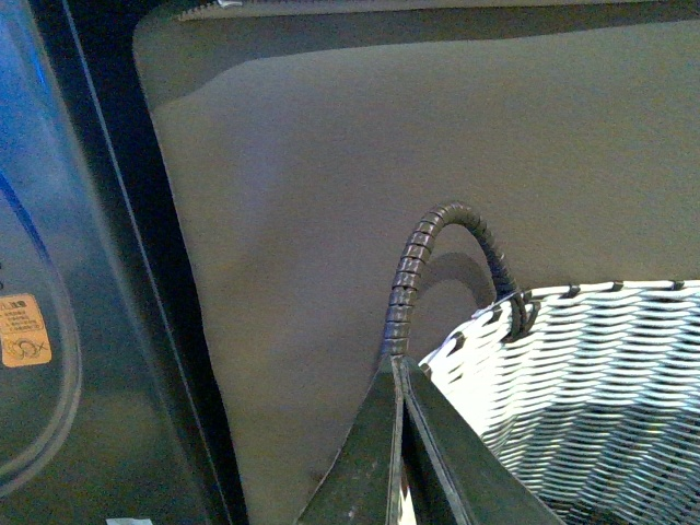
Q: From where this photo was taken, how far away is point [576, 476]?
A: It's roughly 39.8cm from the lens.
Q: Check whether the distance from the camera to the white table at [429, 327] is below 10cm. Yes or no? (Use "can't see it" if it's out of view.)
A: can't see it
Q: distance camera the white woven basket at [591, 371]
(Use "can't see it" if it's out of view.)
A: Maybe 32.8cm.
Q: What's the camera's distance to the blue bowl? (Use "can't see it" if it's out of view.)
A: can't see it
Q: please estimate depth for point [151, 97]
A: It's about 23.9cm away.
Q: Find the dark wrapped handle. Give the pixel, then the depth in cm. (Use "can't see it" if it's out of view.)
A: [411, 265], 18.1cm
